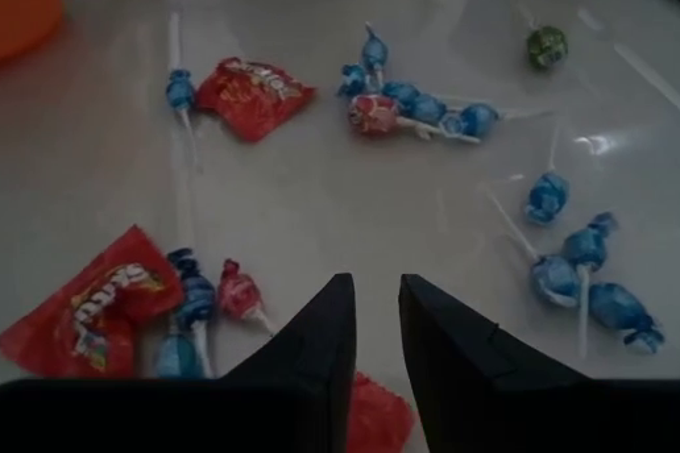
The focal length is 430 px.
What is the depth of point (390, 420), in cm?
17.6
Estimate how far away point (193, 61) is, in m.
0.34
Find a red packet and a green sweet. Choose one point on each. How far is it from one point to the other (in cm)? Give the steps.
Red packet: at (70, 340), depth ≈ 19.1 cm
Green sweet: at (544, 42), depth ≈ 32.1 cm
Gap across the image ≈ 33.4 cm
Depth gap = 32.1 - 19.1 = 13.0 cm
Distance = √(gap across the image² + depth gap²) = √(33.4² + 13.0²) = 35.8 cm
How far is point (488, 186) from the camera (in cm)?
26.5
